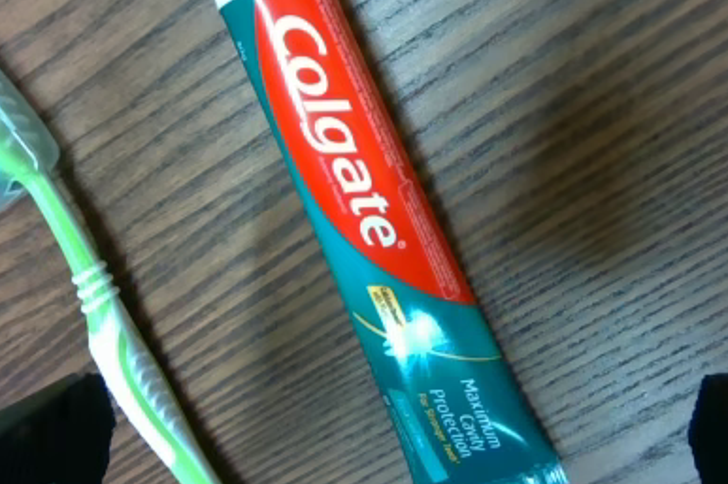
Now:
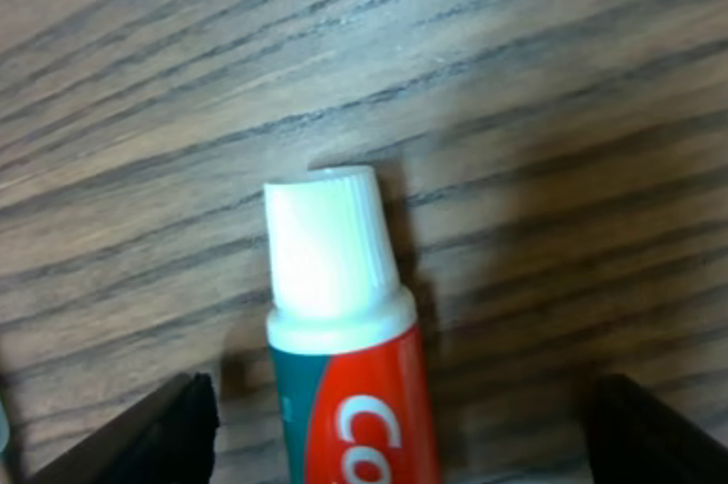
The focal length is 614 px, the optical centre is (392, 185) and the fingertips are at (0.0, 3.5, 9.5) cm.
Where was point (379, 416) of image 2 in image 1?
[305, 31]
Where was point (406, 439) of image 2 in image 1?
[330, 47]
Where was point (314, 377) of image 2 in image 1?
[249, 11]
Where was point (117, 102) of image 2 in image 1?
out of view
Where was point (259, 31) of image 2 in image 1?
out of view
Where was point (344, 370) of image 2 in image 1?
out of view
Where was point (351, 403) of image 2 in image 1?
[281, 23]
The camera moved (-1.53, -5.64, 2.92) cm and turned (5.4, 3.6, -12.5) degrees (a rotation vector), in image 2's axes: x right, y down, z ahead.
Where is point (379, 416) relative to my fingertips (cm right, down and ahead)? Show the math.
In image 1: (305, 31)
Lens distortion: small
Corrected for the turn = (305, 31) rotated by (-5.4, -3.6, 12.5) degrees = (297, 71)
Shift in y = 71 − 416 = -345 px
Pixels from centre = 71 − 185 = -114 px
Depth = (focal length × move down − pixels from centre × move ahead) / shift = (614 × (-5.64) − (-114) × 2.92) / (-345) = (-3462.96 − (-332.88)) / (-345) = -3130.08 / (-345) = 9.1 cm
Right of the camera = (x − centre x) × depth / focal length = (379 − 392) × 9.1 / 614 = -0.2 cm
Down from the camera = (y − centre y) × depth / focal length = (416 − 185) × 9.1 / 614 = 3.4 cm
Offset = (right, down, depth) − fingertips = (-0.2, 3.4, 9.1) − (0.0, 3.5, 9.5) = (-0.2, -0.1, -0.4) cm
Between the fingers? yes
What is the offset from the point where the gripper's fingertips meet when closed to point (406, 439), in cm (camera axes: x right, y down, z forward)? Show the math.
In image 1: (330, 47)
Lens distortion: small
Corrected for the turn = (330, 47) rotated by (-5.4, -3.6, 12.5) degrees = (317, 91)
Shift in y = 91 − 439 = -348 px
Pixels from centre = 91 − 185 = -94 px
Depth = (focal length × move down − pixels from centre × move ahead) / shift = (614 × (-5.64) − (-94) × 2.92) / (-348) = (-3462.96 − (-274.48)) / (-348) = -3188.48 / (-348) = 9.2 cm
Right of the camera = (x − centre x) × depth / focal length = (406 − 392) × 9.2 / 614 = 0.2 cm
Down from the camera = (y − centre y) × depth / focal length = (439 − 185) × 9.2 / 614 = 3.8 cm
Offset = (right, down, depth) − fingertips = (0.2, 3.8, 9.2) − (0.0, 3.5, 9.5) = (0.2, 0.3, -0.3) cm
Between the fingers? yes
